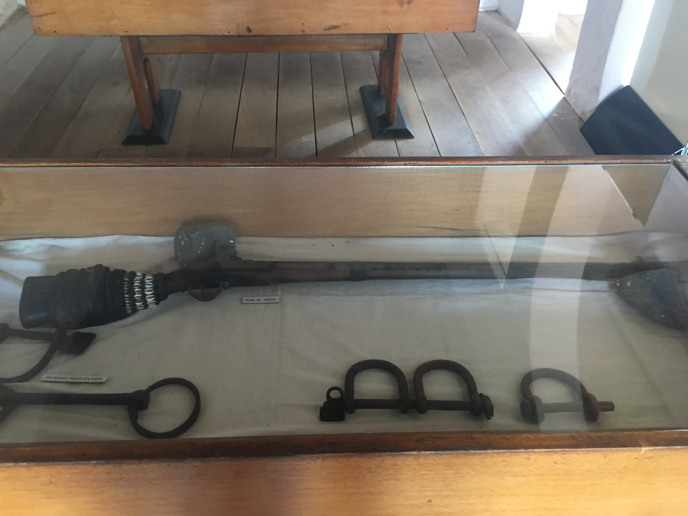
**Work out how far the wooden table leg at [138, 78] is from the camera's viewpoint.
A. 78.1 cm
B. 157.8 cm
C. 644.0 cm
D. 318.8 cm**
D

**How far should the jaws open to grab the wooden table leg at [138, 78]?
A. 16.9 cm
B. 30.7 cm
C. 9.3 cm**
C

